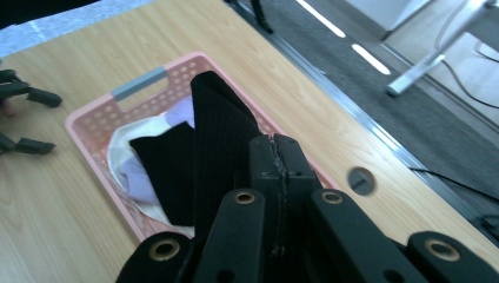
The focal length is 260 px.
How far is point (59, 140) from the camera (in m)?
0.382
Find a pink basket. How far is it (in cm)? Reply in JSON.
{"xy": [92, 123], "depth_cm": 33.5}
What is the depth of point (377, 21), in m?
1.460
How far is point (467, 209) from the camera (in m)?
1.050
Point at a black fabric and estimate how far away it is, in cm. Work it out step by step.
Pixel: (165, 153)
Edge pixels: (161, 135), (191, 224)
Size in the image = √((191 - 161)² + (224 - 135)²) = 94 px
Real size ≈ 13.3 cm
Distance from the camera = focal length × real size / size in the image = 260 × 13.3 / 94 = 36.8 cm
